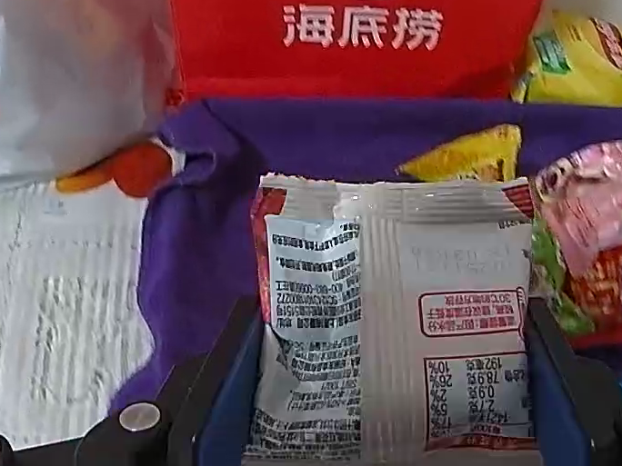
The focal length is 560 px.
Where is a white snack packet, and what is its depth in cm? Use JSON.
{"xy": [393, 292], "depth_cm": 10.8}
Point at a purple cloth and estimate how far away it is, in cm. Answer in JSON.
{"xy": [196, 263], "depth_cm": 27.2}
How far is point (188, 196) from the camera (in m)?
0.287
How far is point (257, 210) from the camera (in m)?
0.116
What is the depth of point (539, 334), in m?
0.100
